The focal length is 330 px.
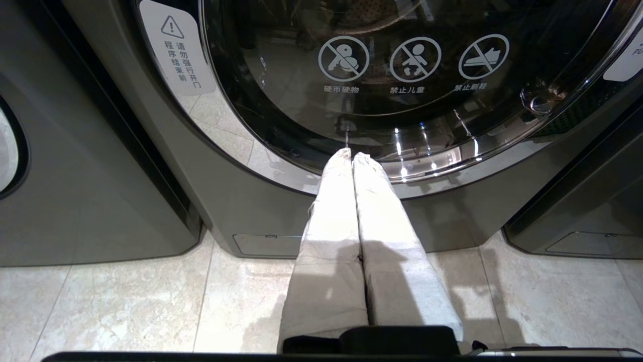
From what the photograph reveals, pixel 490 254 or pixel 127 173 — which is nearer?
pixel 127 173

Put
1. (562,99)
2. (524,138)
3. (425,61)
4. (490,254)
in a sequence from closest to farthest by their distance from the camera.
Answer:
(425,61) → (562,99) → (524,138) → (490,254)

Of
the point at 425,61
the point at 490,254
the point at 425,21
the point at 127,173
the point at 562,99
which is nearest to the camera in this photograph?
the point at 425,21

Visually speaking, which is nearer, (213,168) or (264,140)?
(264,140)

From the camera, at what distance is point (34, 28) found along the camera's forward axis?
13.19 inches

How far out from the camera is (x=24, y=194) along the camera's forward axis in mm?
531

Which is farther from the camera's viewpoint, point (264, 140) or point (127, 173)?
point (127, 173)

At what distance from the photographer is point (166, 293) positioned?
0.762 m

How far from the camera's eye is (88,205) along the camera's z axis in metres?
0.573

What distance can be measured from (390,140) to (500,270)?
54.4 centimetres

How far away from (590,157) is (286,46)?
0.549 m

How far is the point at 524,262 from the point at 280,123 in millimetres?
721

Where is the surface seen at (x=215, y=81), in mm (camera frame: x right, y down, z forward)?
(-111, -106, 337)

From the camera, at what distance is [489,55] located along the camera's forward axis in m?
0.345

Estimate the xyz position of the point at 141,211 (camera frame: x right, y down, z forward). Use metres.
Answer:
(-0.336, 0.051, 0.605)

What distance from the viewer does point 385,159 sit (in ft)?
1.593

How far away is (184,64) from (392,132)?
0.868 feet

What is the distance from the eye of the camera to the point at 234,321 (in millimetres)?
732

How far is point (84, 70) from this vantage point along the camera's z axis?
39.2cm

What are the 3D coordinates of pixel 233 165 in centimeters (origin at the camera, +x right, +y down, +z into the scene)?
(-12.5, -2.6, 46.1)

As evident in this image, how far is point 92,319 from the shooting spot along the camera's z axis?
2.416ft

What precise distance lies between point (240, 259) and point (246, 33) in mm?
600

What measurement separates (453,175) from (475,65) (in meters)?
0.188
